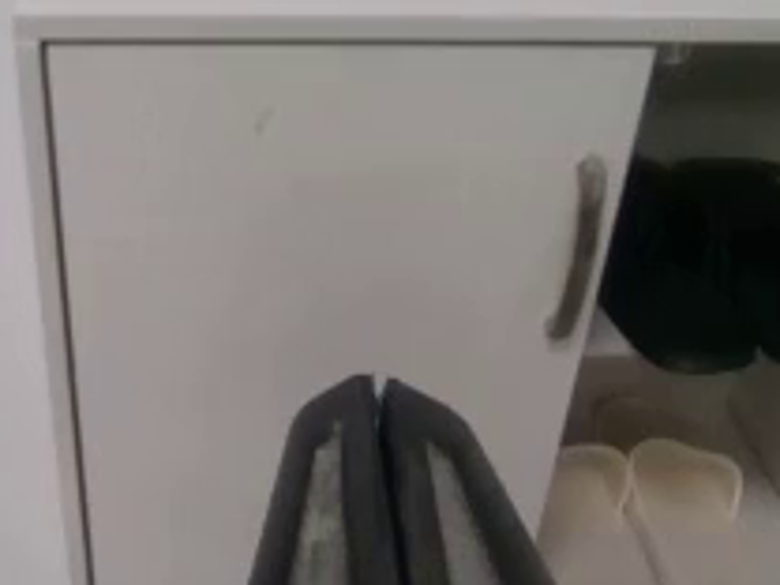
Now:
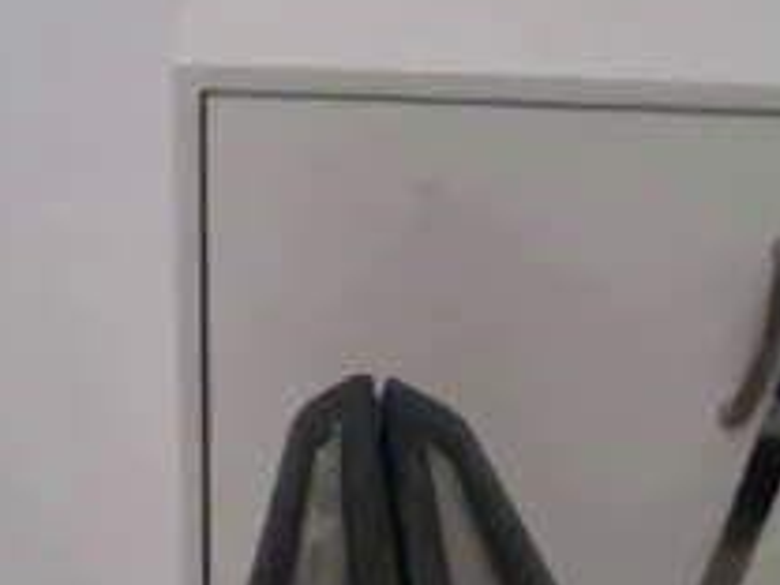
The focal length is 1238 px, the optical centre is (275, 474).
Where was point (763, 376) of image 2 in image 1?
[579, 290]
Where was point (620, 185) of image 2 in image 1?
[435, 116]
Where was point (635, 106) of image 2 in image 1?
[441, 41]
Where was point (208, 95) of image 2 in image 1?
[47, 45]
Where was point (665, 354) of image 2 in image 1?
[492, 275]
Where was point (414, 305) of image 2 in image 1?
[256, 238]
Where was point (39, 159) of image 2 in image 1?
out of view
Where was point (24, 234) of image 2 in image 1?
out of view
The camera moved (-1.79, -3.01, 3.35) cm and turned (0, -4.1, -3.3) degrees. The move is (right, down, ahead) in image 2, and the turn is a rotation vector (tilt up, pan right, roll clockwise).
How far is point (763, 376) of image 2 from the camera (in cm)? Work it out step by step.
Match in image 1: (579, 290)
Lens distortion: small
With the camera's turn undone = (579, 290) rotated by (0, 4.1, 3.3) degrees = (685, 307)
Disparity in x = 685 − 763 = -78 px
Pixels from centre = 685 − 275 = 410 px
Depth = (focal length × move right − pixels from centre × move ahead) ÷ disparity = (1238 × (-1.79) − 410 × 3.35) ÷ (-78) = (-2216.02 − 1373.5) ÷ (-78) = -3589.52 ÷ (-78) = 46.0 cm
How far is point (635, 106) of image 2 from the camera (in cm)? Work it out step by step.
Match in image 1: (441, 41)
Lens distortion: small
With the camera's turn undone = (441, 41) rotated by (0, 4.1, 3.3) degrees = (557, 48)
Disparity in x = 557 − 635 = -78 px
Pixels from centre = 557 − 275 = 282 px
Depth = (focal length × move right − pixels from centre × move ahead) ÷ disparity = (1238 × (-1.79) − 282 × 3.35) ÷ (-78) = (-2216.02 − 944.7) ÷ (-78) = -3160.72 ÷ (-78) = 40.5 cm
